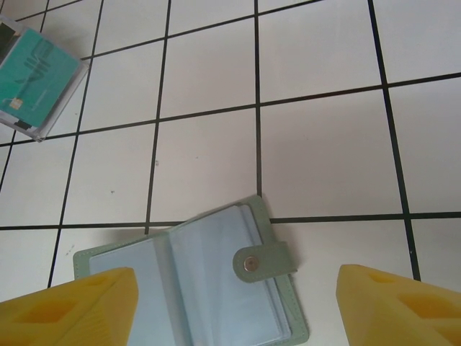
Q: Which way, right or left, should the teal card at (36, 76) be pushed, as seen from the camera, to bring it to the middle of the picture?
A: right
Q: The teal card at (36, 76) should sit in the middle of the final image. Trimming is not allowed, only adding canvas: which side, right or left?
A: left
